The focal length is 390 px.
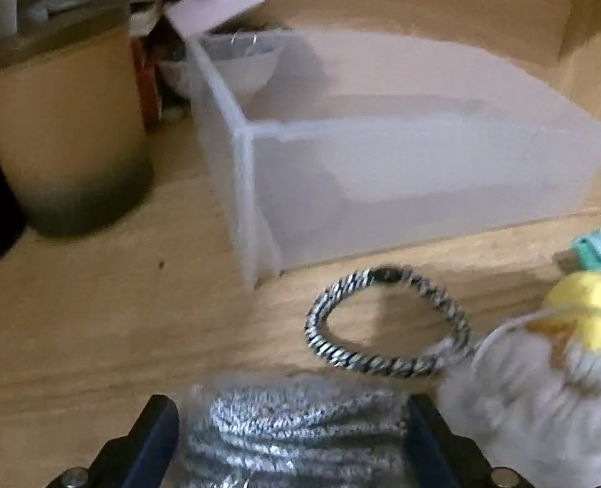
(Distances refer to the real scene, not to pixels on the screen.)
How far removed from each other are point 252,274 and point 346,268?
0.151 ft

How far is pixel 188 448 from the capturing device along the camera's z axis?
100 mm

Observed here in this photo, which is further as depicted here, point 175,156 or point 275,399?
point 175,156

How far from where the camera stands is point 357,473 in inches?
3.66

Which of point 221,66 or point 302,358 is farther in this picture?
point 221,66

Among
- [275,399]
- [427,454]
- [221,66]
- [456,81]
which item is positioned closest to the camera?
[427,454]

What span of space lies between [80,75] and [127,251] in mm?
91

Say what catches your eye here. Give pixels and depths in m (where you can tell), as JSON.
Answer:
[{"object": "bagged grey speckled knit", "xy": [283, 461], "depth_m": 0.096}, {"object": "translucent bin", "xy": [390, 166], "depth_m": 0.147}, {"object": "white cloth", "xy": [541, 417], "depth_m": 0.087}, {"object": "wooden tabletop", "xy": [39, 349], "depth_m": 0.135}, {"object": "black-and-white braided ring", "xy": [387, 329]}]

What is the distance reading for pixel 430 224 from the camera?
0.612ft

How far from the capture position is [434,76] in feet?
0.966

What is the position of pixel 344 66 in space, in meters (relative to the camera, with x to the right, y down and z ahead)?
(0.033, -0.135, 0.268)

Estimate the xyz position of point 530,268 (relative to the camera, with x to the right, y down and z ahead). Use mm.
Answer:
(132, 9, 193)

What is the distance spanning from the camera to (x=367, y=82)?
28.4 centimetres

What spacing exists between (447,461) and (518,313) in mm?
123

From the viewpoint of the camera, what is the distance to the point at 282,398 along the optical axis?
0.358 feet

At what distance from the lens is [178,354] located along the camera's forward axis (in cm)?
14.1

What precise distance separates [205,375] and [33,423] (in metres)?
0.075

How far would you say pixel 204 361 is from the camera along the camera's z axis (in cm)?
14.0
